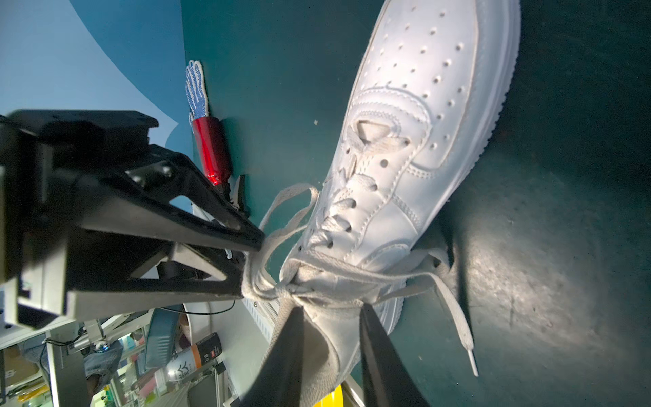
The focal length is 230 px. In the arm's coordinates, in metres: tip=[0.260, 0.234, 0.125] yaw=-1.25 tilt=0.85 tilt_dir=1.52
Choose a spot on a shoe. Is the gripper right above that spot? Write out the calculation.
Shoe: at (432, 81)
Where the gripper would land: (380, 275)
Offset right in the image ≈ 0.014 m
Offset up in the image ≈ 0.090 m
Image right, in the arm's axes = (cos(yaw), sin(yaw)) = (cos(-1.25), sin(-1.25)) = (0.315, -0.949)
Image up, in the arm's axes = (-sin(yaw), cos(yaw)) = (0.949, 0.315)
Move = offset right × image right + offset up × image up = 0.014 × (0.315, -0.949) + 0.090 × (0.949, 0.315) = (0.090, 0.015) m
New position = tip + move = (0.260, 0.234) + (0.090, 0.015) = (0.350, 0.249) m
Distance to move = √(0.090² + 0.015²) = 0.091 m
Lined up (within 0.02 m)? 0.091 ≥ 0.02, so no
